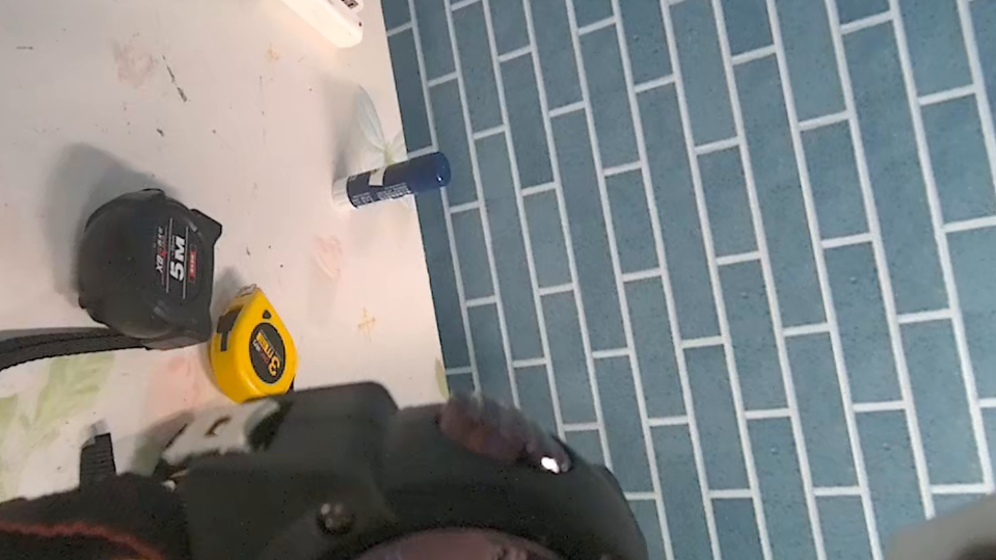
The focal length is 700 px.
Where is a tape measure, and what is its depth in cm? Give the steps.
Pixel: (251, 348)
Edge pixels: (209, 358), (287, 332)
Apparent size = √((287 − 209)² + (358 − 332)²) = 82 px
Physical size ≈ 4.8 cm
Depth = focal length × physical size / apparent size = 700 × 4.8 / 82 = 41.0 cm
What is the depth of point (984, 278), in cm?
51.9
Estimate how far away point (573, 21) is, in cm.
63.8
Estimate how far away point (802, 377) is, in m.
0.577
